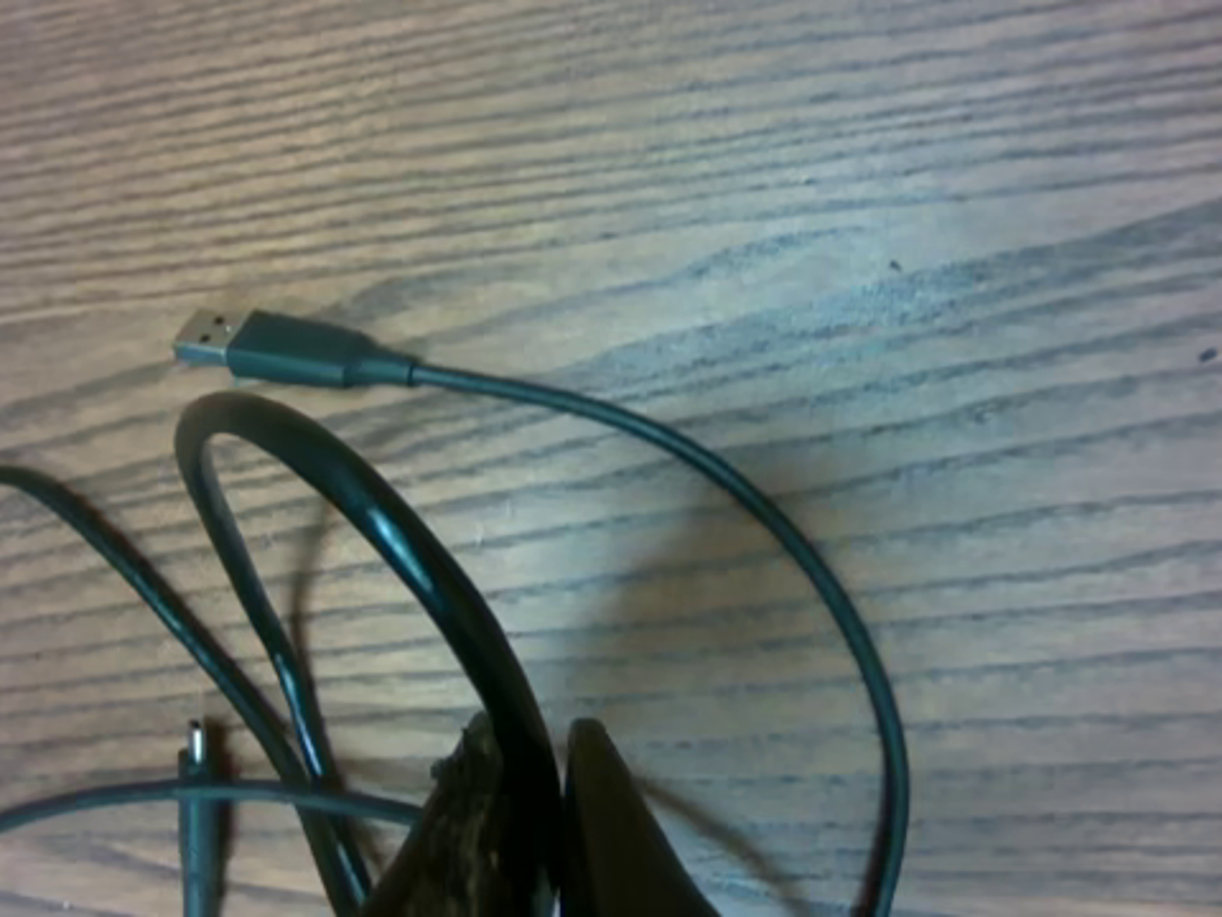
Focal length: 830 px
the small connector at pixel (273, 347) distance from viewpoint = 17cm
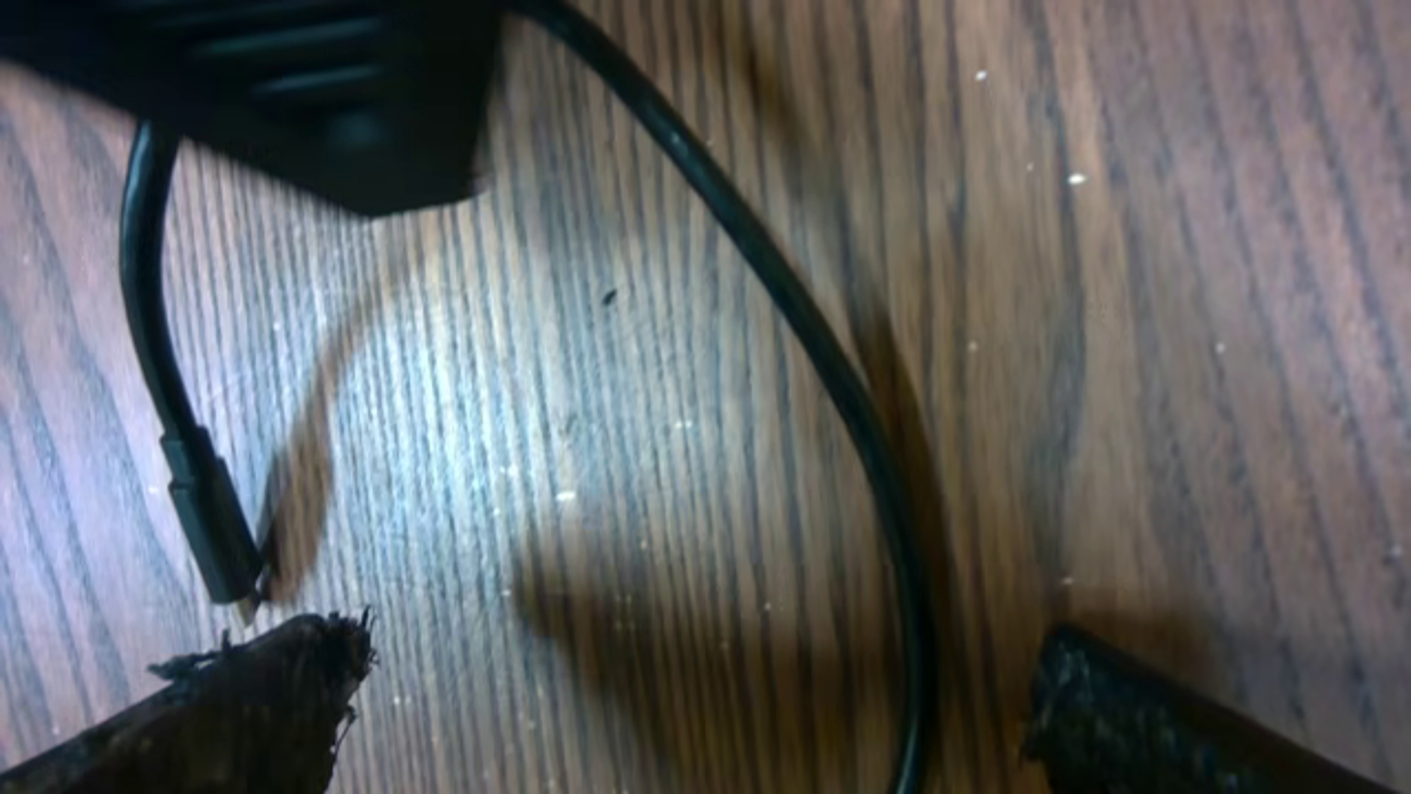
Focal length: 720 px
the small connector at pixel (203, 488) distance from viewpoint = 12cm
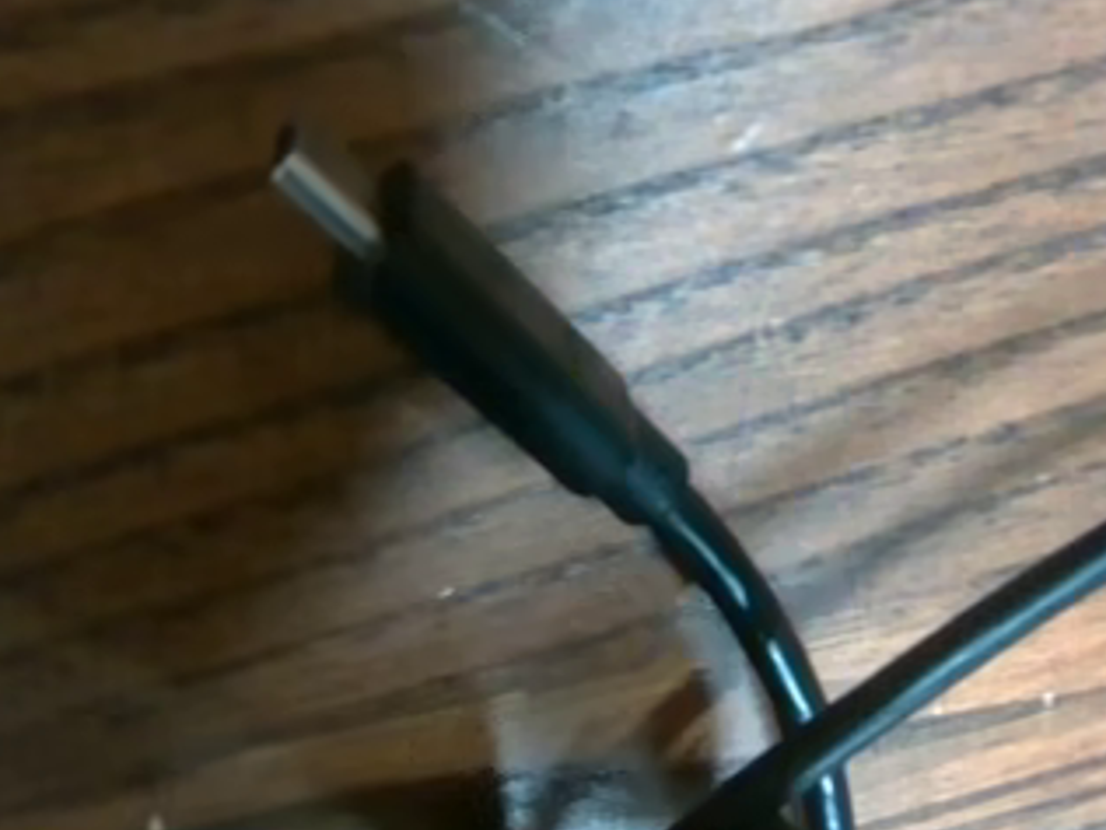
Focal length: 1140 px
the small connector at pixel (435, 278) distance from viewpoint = 7cm
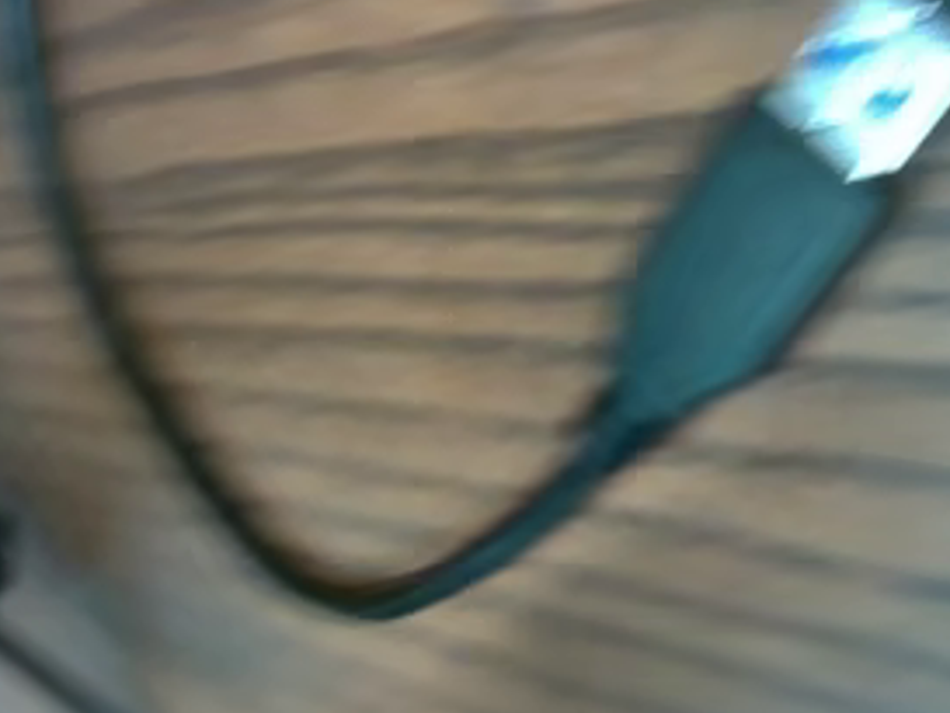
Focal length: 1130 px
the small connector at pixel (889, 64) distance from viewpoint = 9cm
